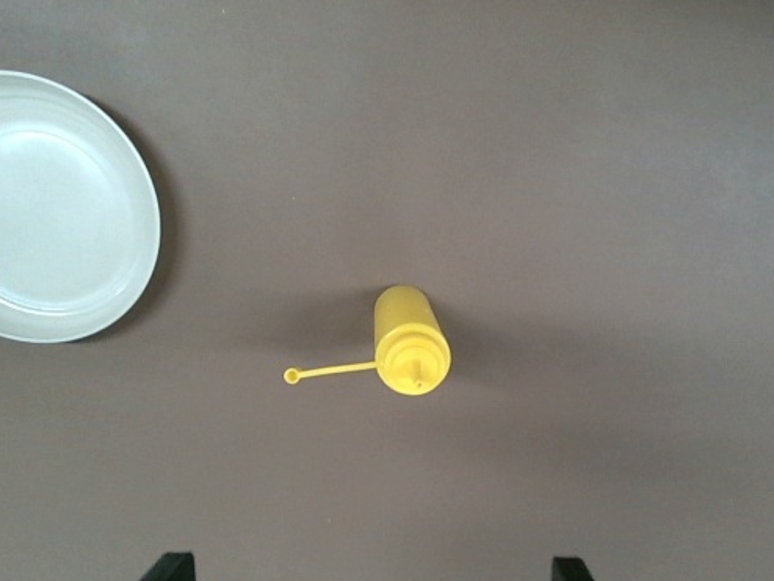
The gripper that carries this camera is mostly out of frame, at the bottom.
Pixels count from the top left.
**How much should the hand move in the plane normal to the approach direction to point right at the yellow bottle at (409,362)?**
right: 0.7cm; up: 2.8cm

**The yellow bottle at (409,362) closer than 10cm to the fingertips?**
no

